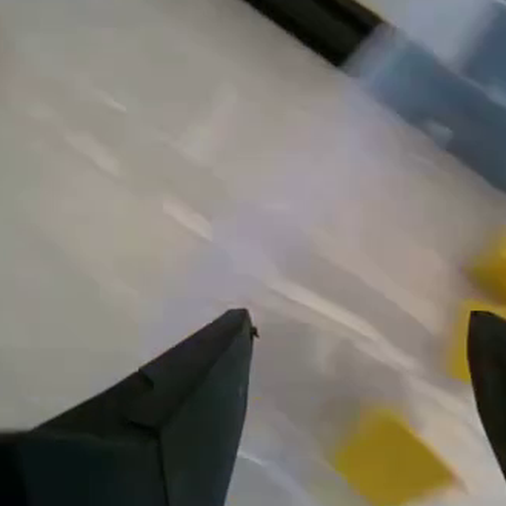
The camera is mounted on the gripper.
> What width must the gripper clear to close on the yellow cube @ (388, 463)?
It measures about 3.2 centimeters.
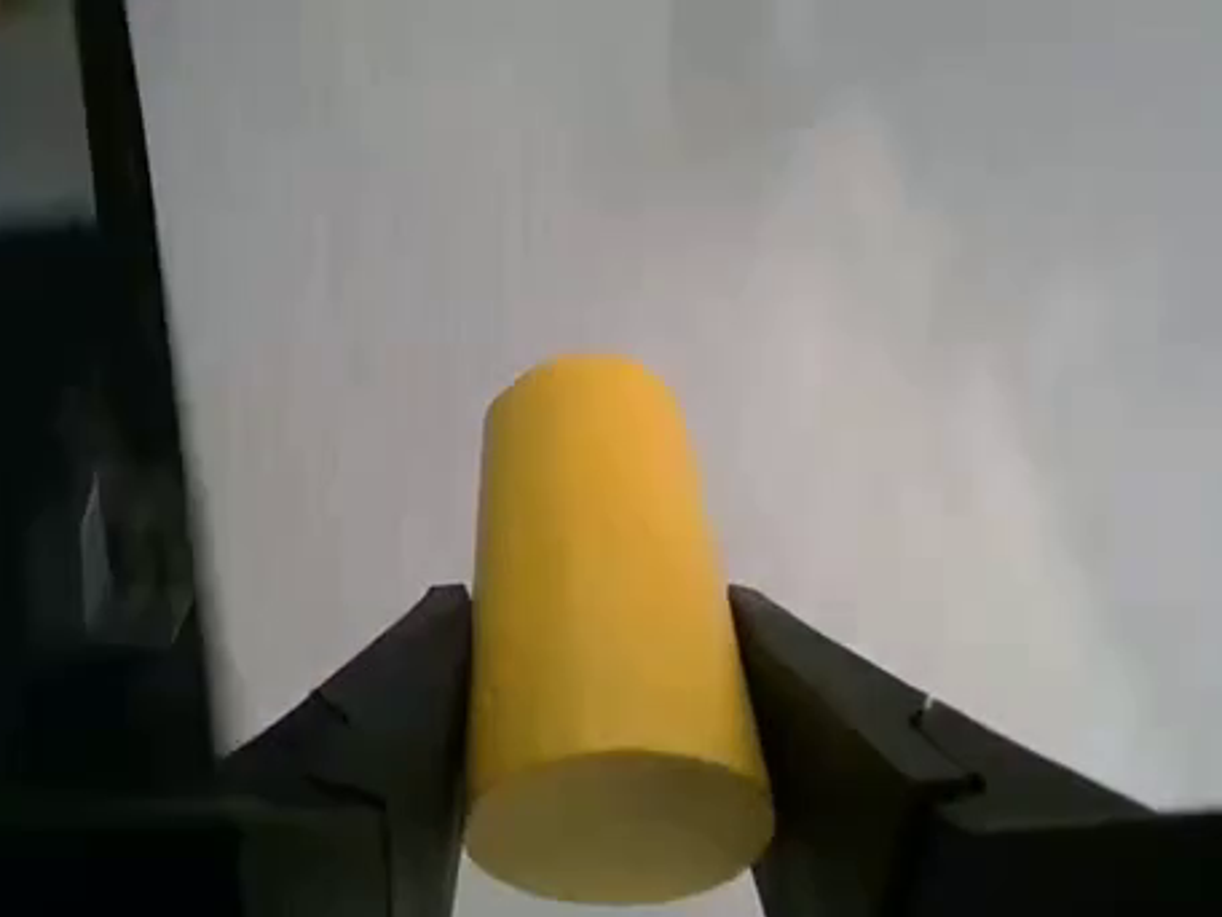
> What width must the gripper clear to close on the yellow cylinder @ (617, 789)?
It measures about 2.7 centimeters.
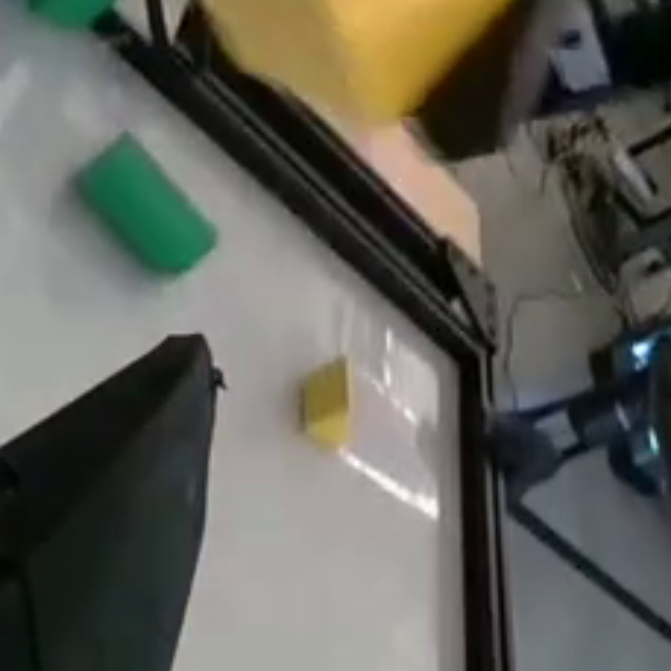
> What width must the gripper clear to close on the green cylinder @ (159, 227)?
It measures about 3.3 centimeters.
